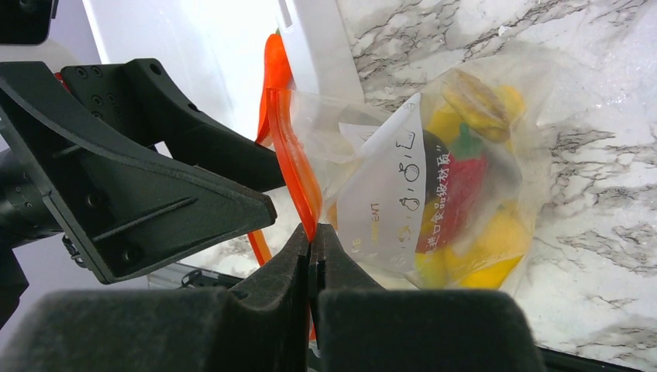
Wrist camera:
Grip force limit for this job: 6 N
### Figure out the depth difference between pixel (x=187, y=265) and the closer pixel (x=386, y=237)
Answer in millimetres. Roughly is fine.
roughly 541mm

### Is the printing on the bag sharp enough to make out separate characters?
Yes, reasonably sharp

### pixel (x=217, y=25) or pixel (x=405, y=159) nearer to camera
pixel (x=405, y=159)

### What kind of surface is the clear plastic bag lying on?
A white and grey marble-patterned surface

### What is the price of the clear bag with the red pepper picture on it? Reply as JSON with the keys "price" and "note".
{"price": null, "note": "The photo doesn't show what it costs, so I can't tell."}

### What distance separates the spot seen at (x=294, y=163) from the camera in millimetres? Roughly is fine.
roughly 136mm

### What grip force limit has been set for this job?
6 N

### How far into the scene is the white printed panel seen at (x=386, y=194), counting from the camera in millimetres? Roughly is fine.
roughly 154mm

